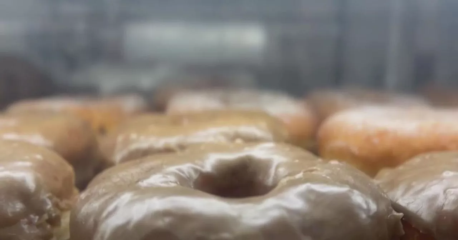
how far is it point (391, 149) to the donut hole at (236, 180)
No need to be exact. roughly 75 millimeters
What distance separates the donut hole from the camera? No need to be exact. roughly 202 millimeters
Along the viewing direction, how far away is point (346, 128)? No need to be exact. roughly 270 millimeters
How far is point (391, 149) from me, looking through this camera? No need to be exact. roughly 250 millimeters
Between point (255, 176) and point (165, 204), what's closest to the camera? point (165, 204)
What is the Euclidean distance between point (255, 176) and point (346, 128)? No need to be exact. roughly 81 millimeters
